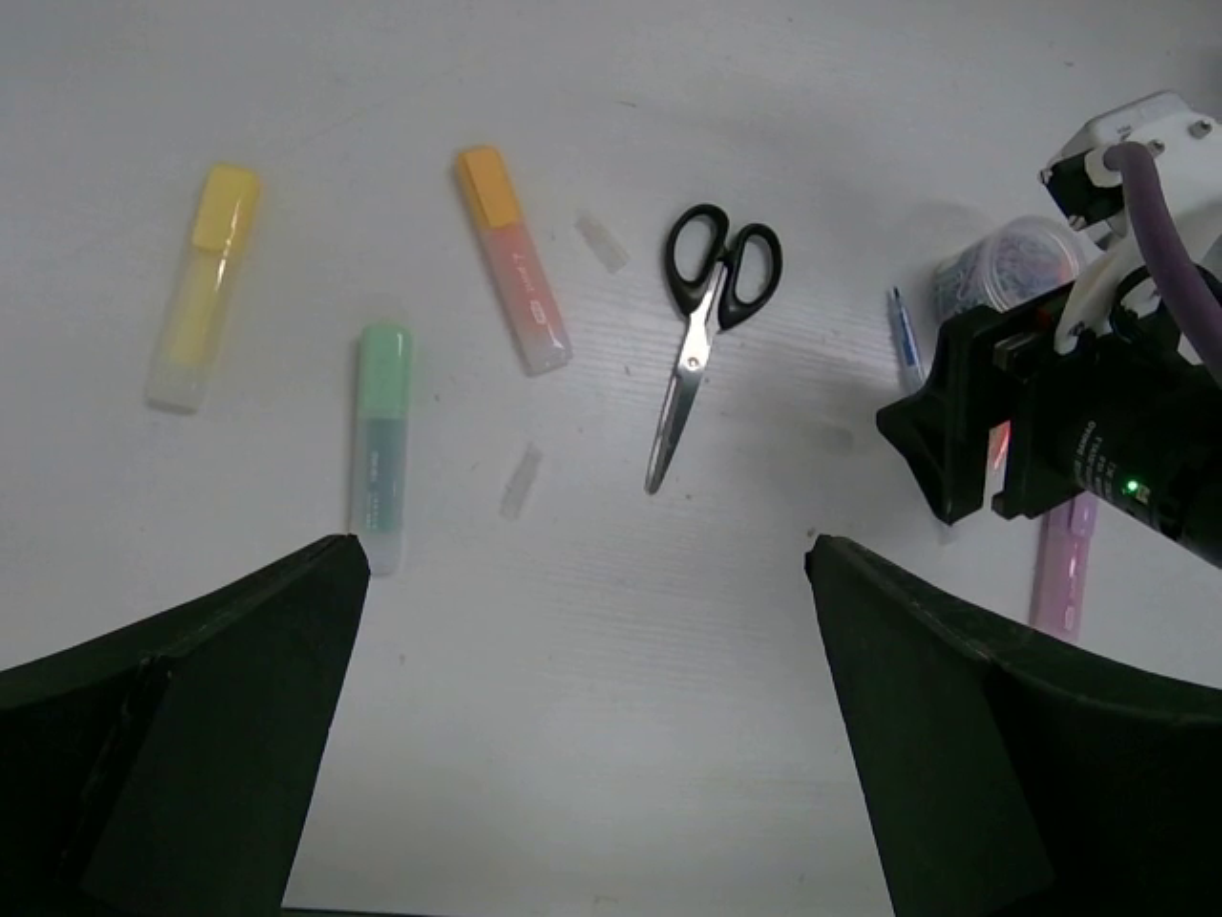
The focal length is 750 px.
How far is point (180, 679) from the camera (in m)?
0.09
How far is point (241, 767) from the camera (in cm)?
10.1
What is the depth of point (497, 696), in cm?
36.3
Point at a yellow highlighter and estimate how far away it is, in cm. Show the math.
Position in the image: (201, 287)
Edges: (167, 410), (239, 167)
Span in pixels = √((239 - 167)² + (410 - 167)²) = 253 px
Physical span ≈ 12.0 cm
Depth = focal length · physical span / span in pixels = 750 · 12.0 / 253 = 35.6 cm
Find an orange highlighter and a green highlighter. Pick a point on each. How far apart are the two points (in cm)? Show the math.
Orange highlighter: at (512, 258), depth ≈ 37.3 cm
Green highlighter: at (379, 449), depth ≈ 34.9 cm
Offset in the image plane ≈ 11.3 cm
Depth offset = 37.3 - 34.9 = 2.4 cm
Distance = √(offset in the image plane² + depth offset²) = √(11.3² + 2.4²) = 11.6 cm
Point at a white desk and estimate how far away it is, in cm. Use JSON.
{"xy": [611, 746], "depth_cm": 37.1}
